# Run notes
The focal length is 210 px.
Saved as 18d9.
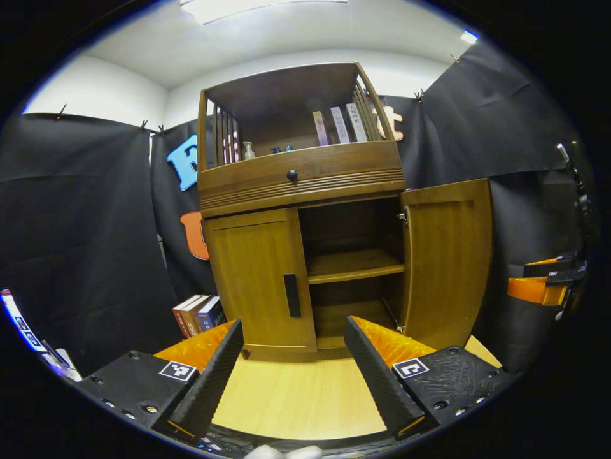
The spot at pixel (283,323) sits 52.0 centimetres from the camera.
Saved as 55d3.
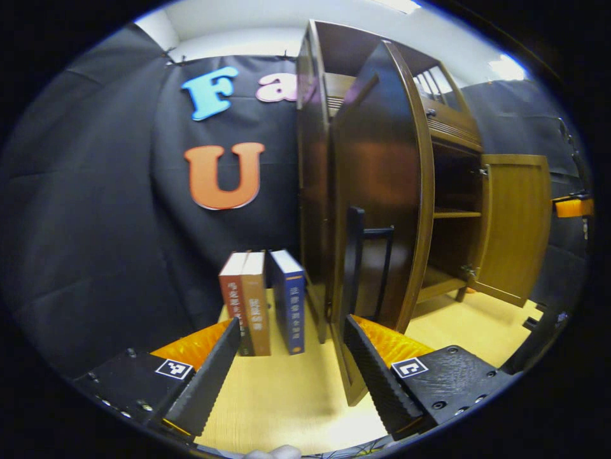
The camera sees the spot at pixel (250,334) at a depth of 38.3 centimetres.
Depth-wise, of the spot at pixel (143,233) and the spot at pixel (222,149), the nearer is the spot at pixel (143,233).
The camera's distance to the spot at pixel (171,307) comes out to 65.5 centimetres.
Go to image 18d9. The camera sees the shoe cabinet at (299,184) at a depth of 47.9 centimetres.
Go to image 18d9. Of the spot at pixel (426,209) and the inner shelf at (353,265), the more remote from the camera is the inner shelf at (353,265).
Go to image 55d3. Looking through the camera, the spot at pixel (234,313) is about 35.9 centimetres away.
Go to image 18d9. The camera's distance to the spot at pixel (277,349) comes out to 53.5 centimetres.
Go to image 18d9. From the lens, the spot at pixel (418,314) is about 41.2 centimetres away.
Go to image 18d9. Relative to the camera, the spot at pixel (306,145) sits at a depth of 81.5 centimetres.
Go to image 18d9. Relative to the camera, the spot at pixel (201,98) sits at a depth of 48.6 centimetres.
